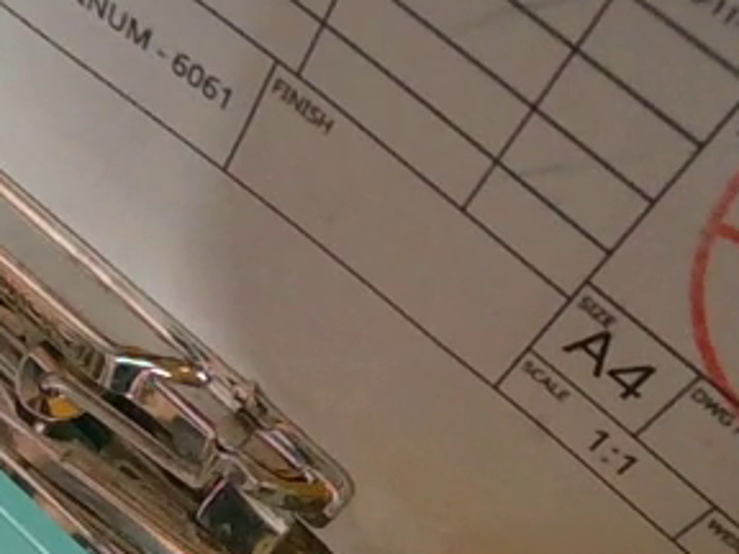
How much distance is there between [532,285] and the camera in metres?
0.065

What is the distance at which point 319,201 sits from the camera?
71 millimetres

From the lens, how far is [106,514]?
0.104 meters

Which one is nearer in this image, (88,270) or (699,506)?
(699,506)

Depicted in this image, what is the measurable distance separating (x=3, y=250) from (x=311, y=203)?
0.038 m

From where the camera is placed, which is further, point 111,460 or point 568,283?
point 111,460

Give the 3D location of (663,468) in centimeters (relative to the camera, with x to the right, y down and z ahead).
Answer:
(1.9, 1.3, 6.6)

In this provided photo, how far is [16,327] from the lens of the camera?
0.327 feet

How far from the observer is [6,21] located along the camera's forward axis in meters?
0.078

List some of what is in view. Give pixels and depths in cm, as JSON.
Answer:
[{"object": "metal clip", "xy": [42, 386], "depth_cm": 10.1}, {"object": "stamped sheet", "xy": [552, 26], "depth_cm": 5.8}]

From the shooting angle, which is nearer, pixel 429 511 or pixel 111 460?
pixel 429 511

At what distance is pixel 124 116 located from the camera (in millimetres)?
76

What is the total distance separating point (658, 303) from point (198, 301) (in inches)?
1.50

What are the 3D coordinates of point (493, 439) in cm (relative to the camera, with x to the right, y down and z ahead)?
(0.9, 1.2, 7.3)

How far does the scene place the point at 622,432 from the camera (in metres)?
0.067

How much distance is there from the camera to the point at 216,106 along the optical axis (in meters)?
0.072

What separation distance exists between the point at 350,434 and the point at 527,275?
0.92 inches
